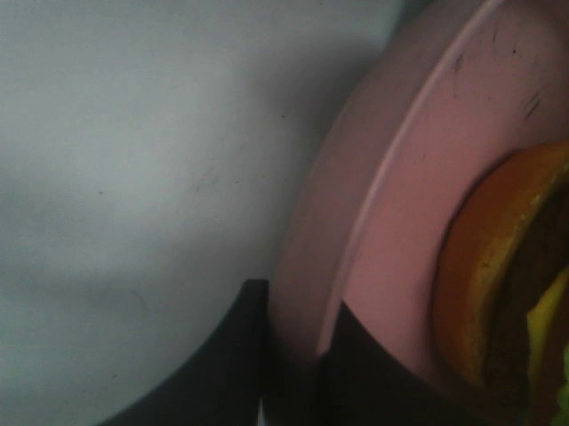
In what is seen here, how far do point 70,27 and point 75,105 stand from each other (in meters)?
0.023

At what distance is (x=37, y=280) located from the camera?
0.490 feet

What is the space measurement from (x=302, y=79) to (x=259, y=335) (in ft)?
0.433

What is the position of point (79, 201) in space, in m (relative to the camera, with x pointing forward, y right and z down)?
(0.151, -0.069, 0.001)

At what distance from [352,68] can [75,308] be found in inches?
6.01

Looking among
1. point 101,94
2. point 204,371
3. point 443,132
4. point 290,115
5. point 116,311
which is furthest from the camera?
point 290,115

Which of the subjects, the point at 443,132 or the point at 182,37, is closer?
the point at 443,132

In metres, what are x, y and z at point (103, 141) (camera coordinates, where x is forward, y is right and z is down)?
(0.151, -0.061, -0.019)

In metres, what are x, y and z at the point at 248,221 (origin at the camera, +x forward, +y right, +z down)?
(0.196, -0.016, 0.011)

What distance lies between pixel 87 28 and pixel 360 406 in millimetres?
133

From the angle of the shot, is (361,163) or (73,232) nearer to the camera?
(361,163)

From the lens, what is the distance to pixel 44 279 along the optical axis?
0.494ft

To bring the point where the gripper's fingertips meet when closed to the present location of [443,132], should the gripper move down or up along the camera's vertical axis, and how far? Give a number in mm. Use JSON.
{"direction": "up", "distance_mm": 49}

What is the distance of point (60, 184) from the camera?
0.146 m

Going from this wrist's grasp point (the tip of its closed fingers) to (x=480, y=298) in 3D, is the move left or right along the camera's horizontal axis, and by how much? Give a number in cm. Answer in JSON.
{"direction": "right", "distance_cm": 5.9}

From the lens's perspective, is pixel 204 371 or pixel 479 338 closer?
pixel 204 371

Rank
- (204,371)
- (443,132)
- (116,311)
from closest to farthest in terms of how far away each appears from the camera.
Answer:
1. (204,371)
2. (443,132)
3. (116,311)

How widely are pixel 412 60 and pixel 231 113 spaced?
0.106 meters

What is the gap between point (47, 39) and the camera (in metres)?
0.134

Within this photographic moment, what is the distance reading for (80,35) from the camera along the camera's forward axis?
13.9 cm

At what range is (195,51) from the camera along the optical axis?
16.2 cm

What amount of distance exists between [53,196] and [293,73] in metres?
0.105

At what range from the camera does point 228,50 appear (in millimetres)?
170

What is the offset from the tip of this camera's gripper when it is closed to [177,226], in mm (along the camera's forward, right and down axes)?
(55, -42, -19)

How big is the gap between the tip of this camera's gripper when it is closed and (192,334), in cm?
8.8

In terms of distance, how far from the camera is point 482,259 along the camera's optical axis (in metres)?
0.135

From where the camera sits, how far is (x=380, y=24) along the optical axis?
209mm
